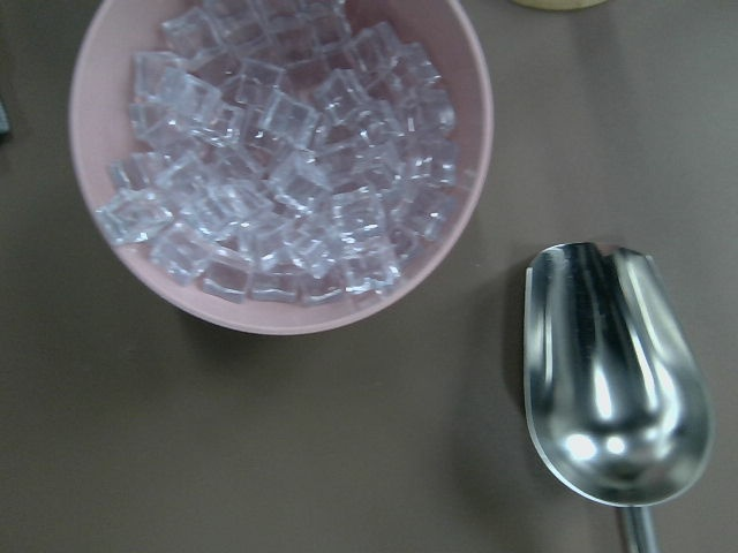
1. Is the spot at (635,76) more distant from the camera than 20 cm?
Yes
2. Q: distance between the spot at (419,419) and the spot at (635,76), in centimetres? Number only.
25.7
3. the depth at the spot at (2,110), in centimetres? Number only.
35.8
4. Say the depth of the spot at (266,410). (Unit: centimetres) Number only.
35.2
